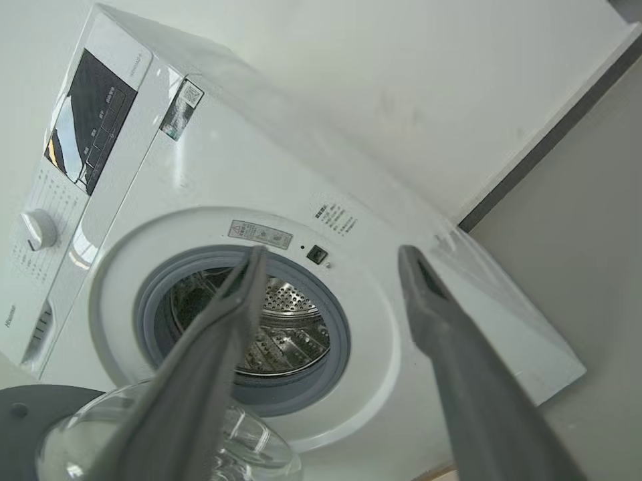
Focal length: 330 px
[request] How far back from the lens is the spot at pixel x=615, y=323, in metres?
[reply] 0.529
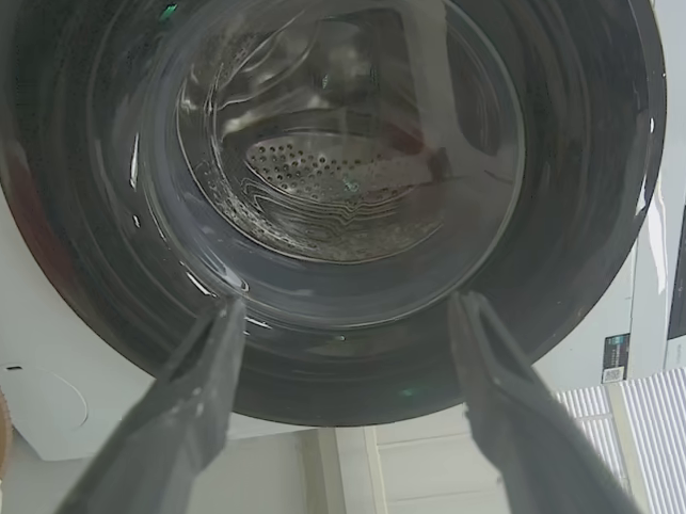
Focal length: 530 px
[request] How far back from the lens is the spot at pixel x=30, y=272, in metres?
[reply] 0.499
